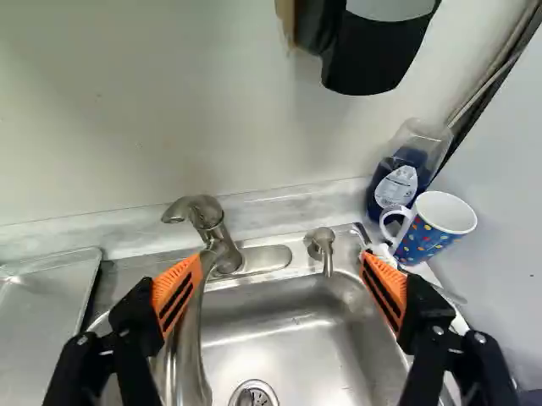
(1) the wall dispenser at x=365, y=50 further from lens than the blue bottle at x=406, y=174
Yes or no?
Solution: no
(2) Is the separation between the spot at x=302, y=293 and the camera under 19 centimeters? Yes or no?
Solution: no
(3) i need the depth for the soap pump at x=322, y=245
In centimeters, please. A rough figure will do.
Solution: 39 centimeters
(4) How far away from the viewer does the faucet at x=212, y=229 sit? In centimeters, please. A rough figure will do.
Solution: 30 centimeters
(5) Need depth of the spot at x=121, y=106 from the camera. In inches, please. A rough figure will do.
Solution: 10 inches
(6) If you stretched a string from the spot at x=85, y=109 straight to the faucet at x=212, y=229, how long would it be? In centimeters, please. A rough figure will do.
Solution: 22 centimeters
